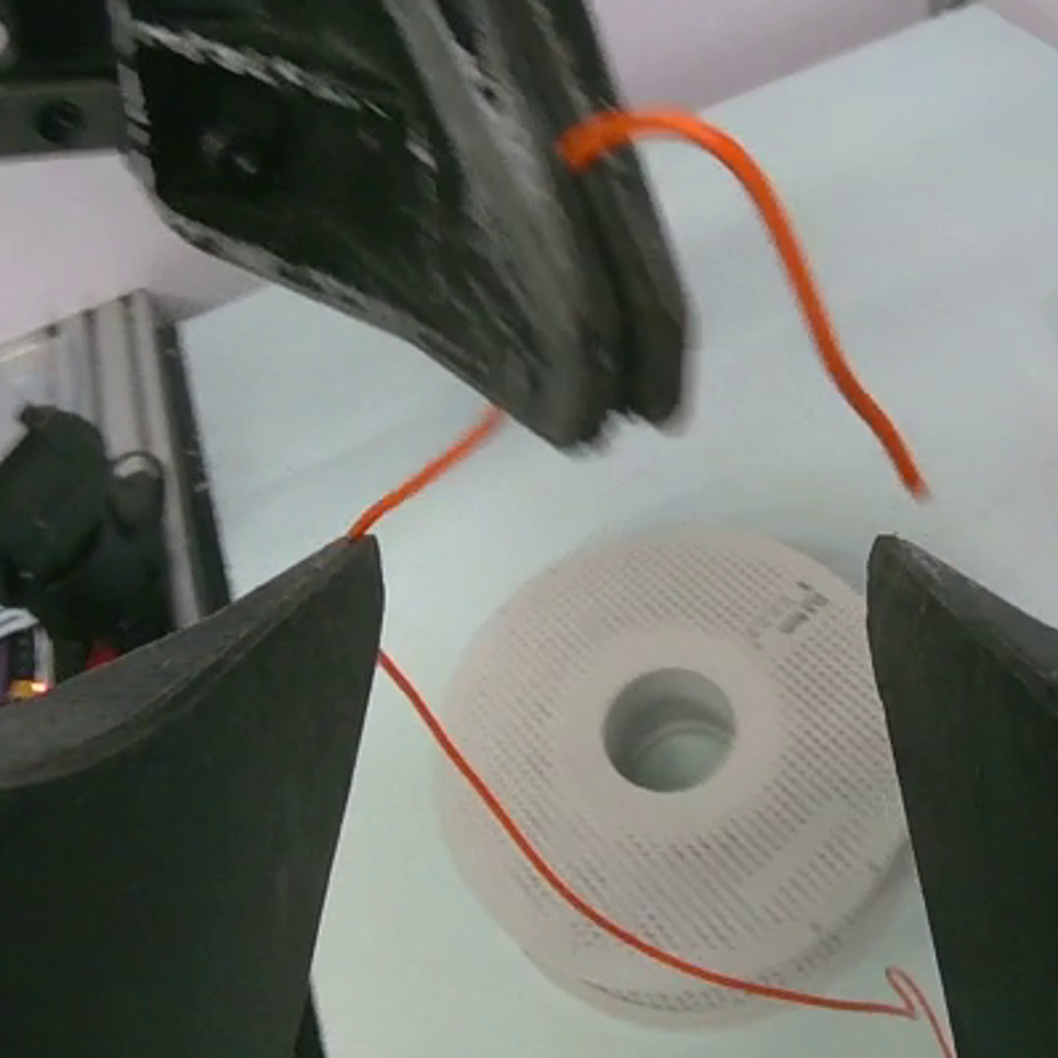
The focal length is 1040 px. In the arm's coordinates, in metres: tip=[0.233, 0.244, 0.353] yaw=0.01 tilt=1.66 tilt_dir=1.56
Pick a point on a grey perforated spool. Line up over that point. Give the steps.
Grey perforated spool: pixel (756, 873)
Where the gripper would land: (620, 560)
Gap right in the image ≈ 0.005 m
Gap up in the image ≈ 0.061 m (measured parallel to the ground, though from here the point appears below the landing spot)
Image right, in the arm's axes = (cos(yaw), sin(yaw)) = (cos(0.01), sin(0.01)) = (1.000, 0.010)
Image up, in the arm's axes = (-sin(yaw), cos(yaw)) = (-0.010, 1.000)
Move = gap right × image right + gap up × image up = 0.005 × (1.000, 0.010) + 0.061 × (-0.010, 1.000) = (0.004, 0.061) m
Goal = tip + move = (0.233, 0.244) + (0.004, 0.061) = (0.237, 0.305) m
Length of the move = √(0.004² + 0.061²) = 0.061 m
Lined up already (within 0.02 m)? 0.061 ≥ 0.02, so no
